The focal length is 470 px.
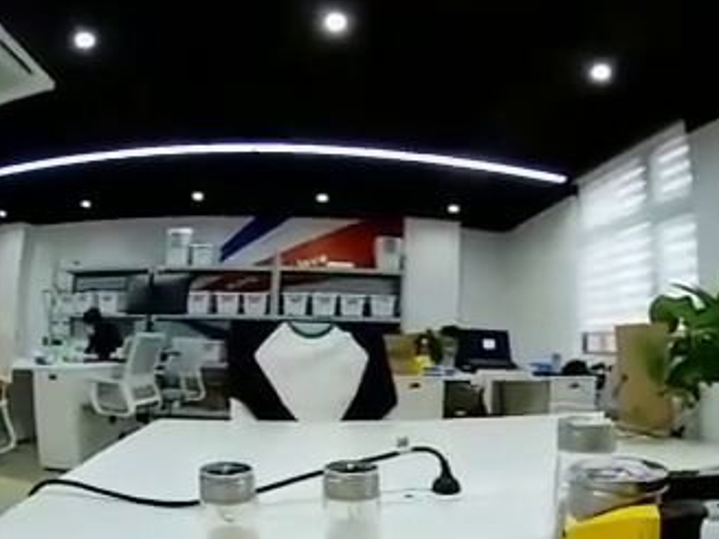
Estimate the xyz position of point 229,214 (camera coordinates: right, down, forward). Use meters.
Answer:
(-1.555, -0.689, 5.377)

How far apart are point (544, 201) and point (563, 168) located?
63.1cm

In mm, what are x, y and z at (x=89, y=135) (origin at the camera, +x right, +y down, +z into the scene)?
(-2603, -1373, 3742)

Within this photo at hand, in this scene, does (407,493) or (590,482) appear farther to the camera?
(407,493)

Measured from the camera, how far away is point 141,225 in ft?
17.589

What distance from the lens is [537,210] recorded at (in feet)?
16.299

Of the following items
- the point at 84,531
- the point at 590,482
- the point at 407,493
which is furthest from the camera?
the point at 407,493

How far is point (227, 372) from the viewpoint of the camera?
3.632 feet

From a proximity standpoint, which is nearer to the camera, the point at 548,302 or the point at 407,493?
the point at 407,493

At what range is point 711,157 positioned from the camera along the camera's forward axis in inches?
92.61

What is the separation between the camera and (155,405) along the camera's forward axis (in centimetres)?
303.6

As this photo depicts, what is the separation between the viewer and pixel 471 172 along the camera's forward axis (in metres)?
4.873

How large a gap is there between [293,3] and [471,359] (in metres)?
2.734

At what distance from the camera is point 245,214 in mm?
5383

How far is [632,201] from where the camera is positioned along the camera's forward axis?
3.279 metres

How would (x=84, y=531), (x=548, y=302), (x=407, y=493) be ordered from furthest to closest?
(x=548, y=302), (x=407, y=493), (x=84, y=531)

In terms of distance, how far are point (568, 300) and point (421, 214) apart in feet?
6.730

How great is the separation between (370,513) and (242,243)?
17.506 ft

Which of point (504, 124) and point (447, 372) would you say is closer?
point (447, 372)

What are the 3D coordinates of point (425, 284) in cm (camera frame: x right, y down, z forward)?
(75.3, 17.4, 527.1)

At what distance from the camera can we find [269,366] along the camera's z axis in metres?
1.167

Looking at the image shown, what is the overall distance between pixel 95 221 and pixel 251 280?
2.380m

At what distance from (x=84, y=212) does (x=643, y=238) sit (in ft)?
20.053
